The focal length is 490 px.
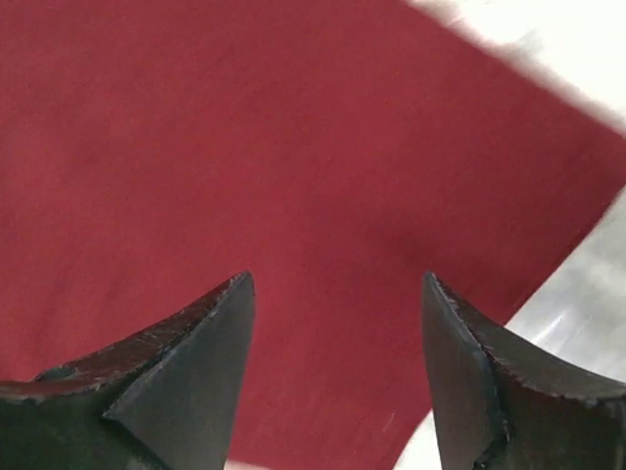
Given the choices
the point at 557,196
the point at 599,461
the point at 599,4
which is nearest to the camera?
the point at 599,461

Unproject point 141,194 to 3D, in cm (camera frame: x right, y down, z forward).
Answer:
(-7.3, -1.8, 21.7)

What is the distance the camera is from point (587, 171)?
18.8 cm

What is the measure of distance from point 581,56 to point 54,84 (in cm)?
20.8

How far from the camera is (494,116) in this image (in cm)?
18.6

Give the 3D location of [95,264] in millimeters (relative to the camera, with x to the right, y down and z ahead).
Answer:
(-99, 13, 232)

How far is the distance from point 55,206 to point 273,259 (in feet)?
0.323

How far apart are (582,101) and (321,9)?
0.347 feet

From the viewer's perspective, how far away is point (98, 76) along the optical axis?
0.663ft

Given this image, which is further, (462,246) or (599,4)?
(462,246)

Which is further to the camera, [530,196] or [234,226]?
[234,226]

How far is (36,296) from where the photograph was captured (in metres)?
0.243

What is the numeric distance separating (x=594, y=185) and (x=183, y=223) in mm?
173

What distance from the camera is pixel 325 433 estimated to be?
0.248 metres

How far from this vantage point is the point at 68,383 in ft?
0.242

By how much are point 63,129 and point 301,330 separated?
0.134m

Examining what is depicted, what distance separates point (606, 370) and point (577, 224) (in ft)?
0.243

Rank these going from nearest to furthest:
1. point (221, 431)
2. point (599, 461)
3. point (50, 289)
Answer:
point (599, 461) < point (221, 431) < point (50, 289)

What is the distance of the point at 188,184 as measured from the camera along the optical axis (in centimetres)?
21.3

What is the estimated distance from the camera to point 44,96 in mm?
208

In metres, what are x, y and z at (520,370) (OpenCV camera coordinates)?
(0.033, 0.022, 0.076)

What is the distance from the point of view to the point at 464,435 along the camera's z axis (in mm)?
91
